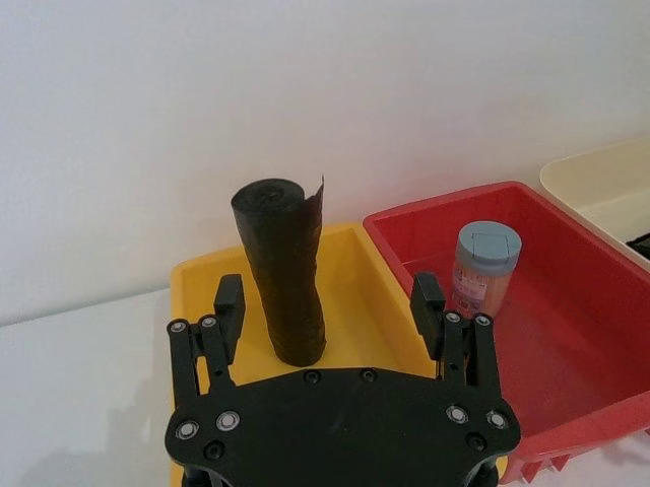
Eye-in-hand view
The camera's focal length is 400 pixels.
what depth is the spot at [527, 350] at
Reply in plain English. 35.8 centimeters or so.
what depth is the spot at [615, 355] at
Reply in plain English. 35.0 centimeters or so.
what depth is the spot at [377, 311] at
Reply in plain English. 37.5 centimeters or so.
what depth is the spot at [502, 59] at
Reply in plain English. 40.5 centimeters or so.
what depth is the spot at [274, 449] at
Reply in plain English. 11.2 centimeters or so.
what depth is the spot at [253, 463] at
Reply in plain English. 10.8 centimeters or so.
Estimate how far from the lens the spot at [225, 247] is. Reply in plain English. That's 44.9 centimeters.
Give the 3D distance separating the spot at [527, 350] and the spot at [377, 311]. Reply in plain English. Somewhere around 13.9 centimeters.
